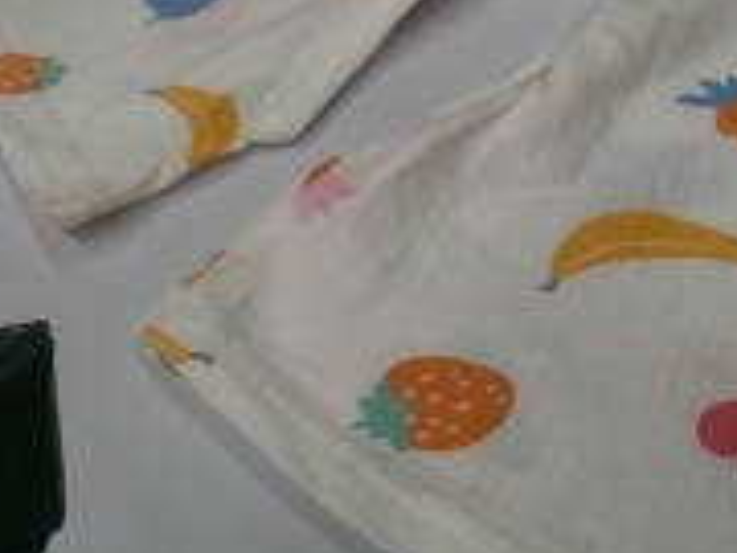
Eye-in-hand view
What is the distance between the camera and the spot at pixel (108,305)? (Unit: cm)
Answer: 21.0 cm
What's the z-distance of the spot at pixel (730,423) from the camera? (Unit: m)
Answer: 0.161 m
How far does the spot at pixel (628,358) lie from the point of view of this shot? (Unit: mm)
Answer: 174 mm
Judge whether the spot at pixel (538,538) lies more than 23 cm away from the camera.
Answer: nope
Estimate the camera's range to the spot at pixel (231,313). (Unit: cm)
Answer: 19.6 cm
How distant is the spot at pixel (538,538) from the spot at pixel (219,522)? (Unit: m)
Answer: 0.060 m
